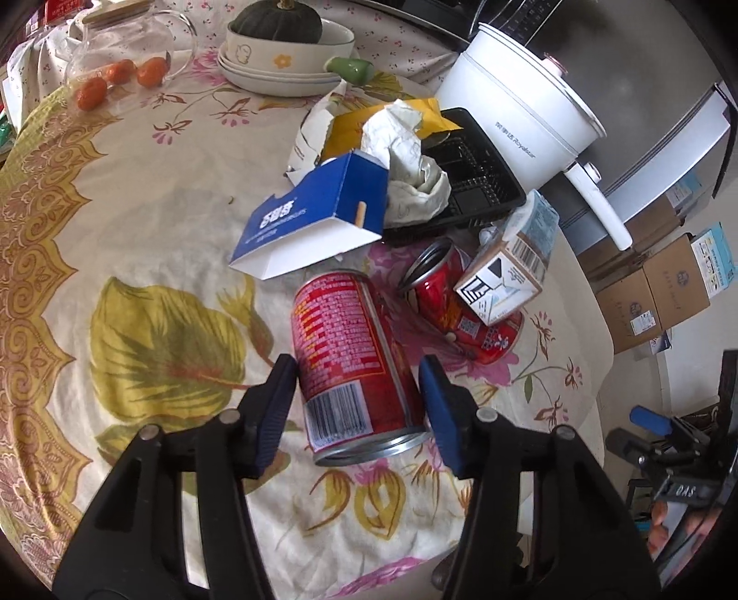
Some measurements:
Q: What's the front-to-back distance from the red can near (355, 364) to point (346, 118), relative to the camera in inches? Answer in JSON.
A: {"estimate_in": 2.9}
Q: Find the distance between the blue box near (313, 221) and the camera. I need it in inches. Answer in JSON.
A: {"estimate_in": 4.5}
Q: Which one is closer to the lens, the black tray near (475, 184) or point (433, 478), in this image? Answer in JSON.
A: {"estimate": "point (433, 478)"}
Q: How far are the floral tablecloth near (138, 258) and the black tray near (475, 184) from each other in inches? Answer in JSON.
A: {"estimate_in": 10.0}
Q: How much distance lies between the red can near (355, 364) and the blue box near (313, 221), point to point in inches? Answer in JSON.
A: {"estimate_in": 2.4}
